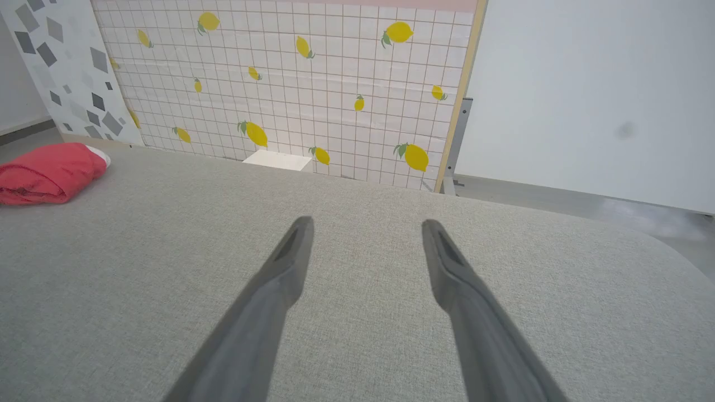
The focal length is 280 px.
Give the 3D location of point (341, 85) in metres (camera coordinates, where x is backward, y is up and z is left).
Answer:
(-0.848, 0.351, 0.051)

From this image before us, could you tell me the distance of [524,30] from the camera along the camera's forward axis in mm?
805

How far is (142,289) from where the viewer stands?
25.4 centimetres

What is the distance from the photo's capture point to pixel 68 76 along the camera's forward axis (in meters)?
1.07

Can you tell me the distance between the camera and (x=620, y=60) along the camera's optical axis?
783mm

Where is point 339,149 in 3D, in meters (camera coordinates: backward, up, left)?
(-0.968, 0.176, 0.064)

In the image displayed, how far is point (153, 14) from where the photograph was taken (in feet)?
2.82

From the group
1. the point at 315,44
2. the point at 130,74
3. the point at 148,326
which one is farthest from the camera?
the point at 130,74

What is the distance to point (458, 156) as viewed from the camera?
1061 mm

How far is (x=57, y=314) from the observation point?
0.755ft

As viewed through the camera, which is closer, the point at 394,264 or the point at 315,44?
the point at 394,264

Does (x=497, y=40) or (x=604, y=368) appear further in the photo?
(x=497, y=40)

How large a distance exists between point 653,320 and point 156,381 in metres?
0.44

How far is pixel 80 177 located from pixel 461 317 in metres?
0.52

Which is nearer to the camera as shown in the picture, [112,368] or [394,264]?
[112,368]

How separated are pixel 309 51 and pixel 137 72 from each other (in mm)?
694

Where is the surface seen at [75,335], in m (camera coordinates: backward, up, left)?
(-0.217, -0.114, 0.237)

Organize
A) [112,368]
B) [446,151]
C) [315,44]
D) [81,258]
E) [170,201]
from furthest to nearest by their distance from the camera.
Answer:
[446,151]
[315,44]
[170,201]
[81,258]
[112,368]

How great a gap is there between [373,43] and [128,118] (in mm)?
1063

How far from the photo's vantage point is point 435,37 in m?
0.72

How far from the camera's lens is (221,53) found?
87.9cm

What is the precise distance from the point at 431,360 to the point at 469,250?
0.14 metres

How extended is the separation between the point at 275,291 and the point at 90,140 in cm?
171.9
